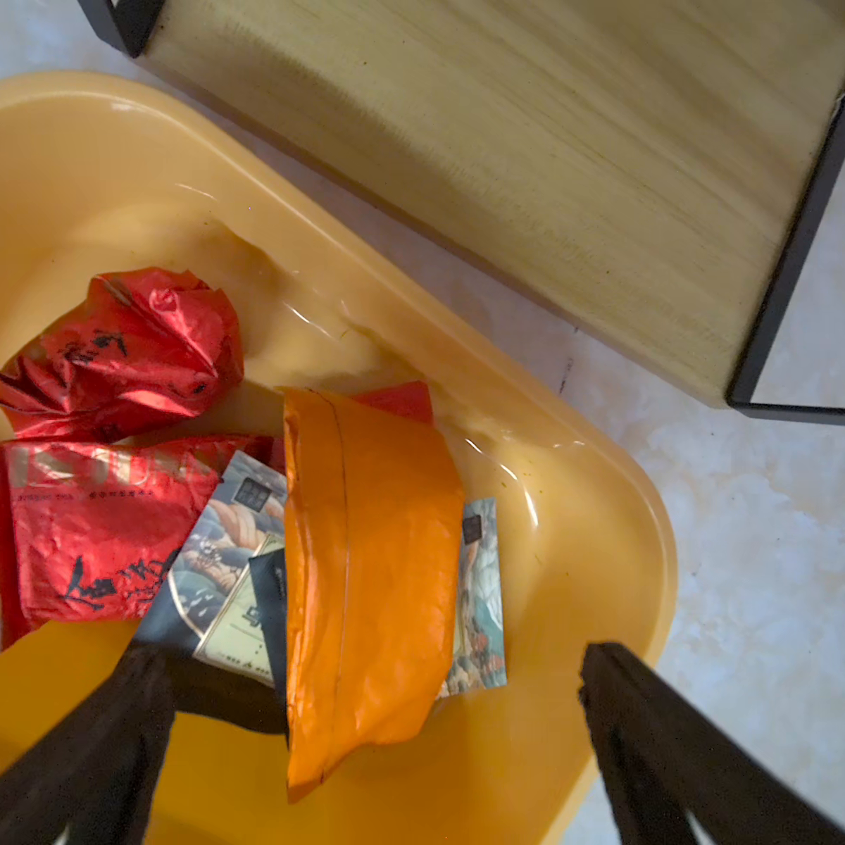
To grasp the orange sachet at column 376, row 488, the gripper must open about 5.5 cm.
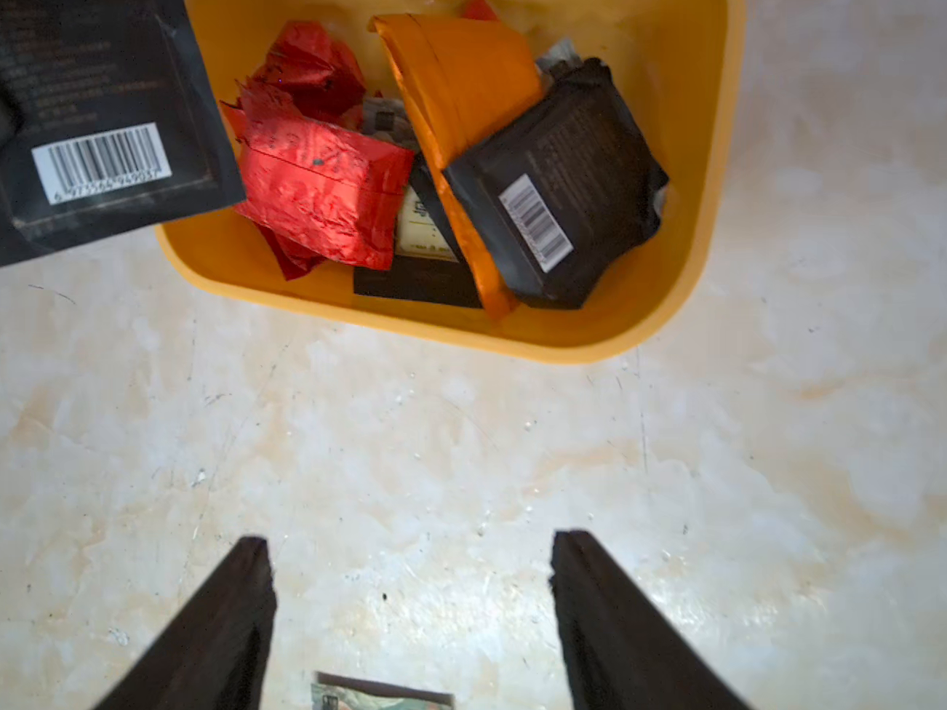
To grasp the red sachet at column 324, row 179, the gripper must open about 7.4 cm.
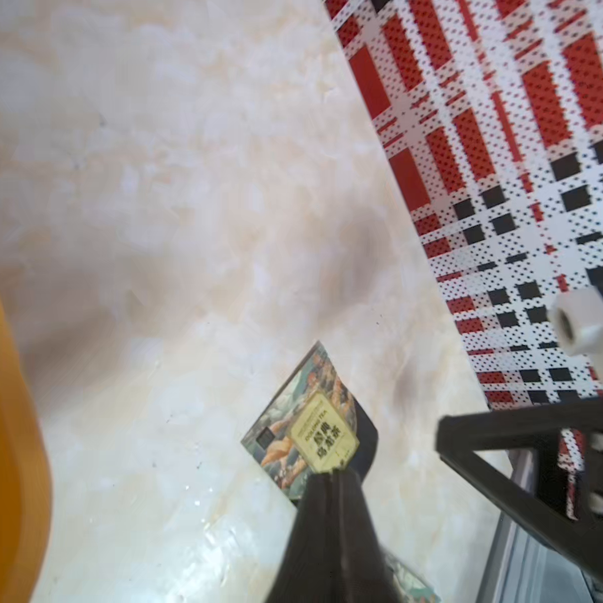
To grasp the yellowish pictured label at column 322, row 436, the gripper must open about 3.9 cm.
